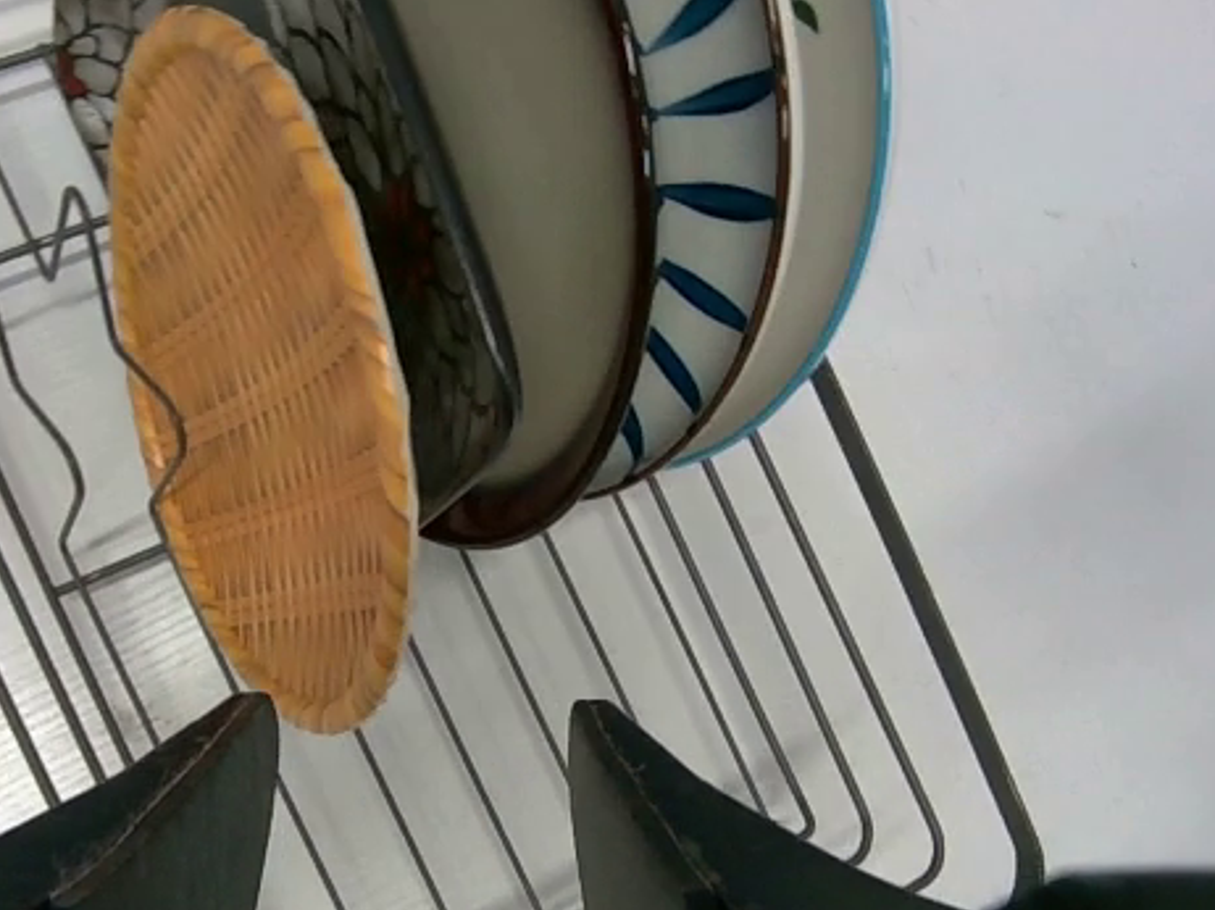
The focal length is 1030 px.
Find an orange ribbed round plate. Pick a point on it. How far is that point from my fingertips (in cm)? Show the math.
Where the fingertips would meet: at (422, 716), depth ≈ 14.9 cm
Orange ribbed round plate: at (245, 282), depth ≈ 25.0 cm
Ahead = object depth − fingertip depth = 25.0 − 14.9 = 10.1 cm
Right of the fingertips ≈ -4.7 cm
Down from the fingertips ≈ -9.4 cm
Straight-line distance = √(ahead² + right² + down²) = √(10.1² + (-4.7)² + (-9.4)²) = 14.6 cm
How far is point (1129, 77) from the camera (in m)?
0.46
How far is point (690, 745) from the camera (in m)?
0.39
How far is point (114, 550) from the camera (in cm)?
35.5
